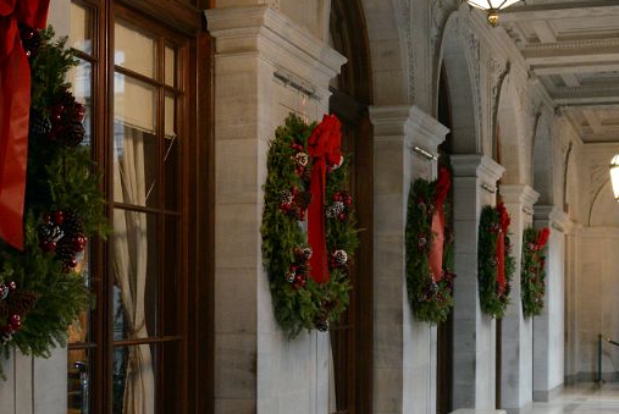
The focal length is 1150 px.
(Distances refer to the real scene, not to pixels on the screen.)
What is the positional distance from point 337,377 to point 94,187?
216 inches

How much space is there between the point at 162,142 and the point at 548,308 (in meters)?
15.5

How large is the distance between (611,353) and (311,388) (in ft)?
65.2

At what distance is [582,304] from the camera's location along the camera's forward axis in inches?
1038

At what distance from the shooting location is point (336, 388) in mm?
9526

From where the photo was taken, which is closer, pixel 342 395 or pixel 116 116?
pixel 116 116

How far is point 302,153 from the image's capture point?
712 centimetres

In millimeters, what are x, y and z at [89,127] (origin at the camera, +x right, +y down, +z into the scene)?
(-1072, -385, 5616)

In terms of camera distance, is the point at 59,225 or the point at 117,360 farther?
the point at 117,360

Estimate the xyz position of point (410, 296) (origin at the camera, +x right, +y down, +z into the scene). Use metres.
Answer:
(0.90, 0.79, 10.25)

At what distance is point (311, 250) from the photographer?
7.22 metres

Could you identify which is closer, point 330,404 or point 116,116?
point 116,116

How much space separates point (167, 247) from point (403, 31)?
427 centimetres

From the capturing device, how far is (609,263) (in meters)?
26.3

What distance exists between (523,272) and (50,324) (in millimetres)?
13559

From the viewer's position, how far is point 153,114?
6.41 m

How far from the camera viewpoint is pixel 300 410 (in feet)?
24.4

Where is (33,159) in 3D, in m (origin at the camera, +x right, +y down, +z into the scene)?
(-1.02, -0.17, 4.22)

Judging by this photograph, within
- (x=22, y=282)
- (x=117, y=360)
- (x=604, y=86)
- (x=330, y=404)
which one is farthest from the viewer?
(x=604, y=86)

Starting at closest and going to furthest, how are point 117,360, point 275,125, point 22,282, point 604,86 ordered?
point 22,282 < point 117,360 < point 275,125 < point 604,86

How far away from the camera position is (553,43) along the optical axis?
1638 cm

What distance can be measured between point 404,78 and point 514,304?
24.5ft

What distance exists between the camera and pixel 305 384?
24.7ft
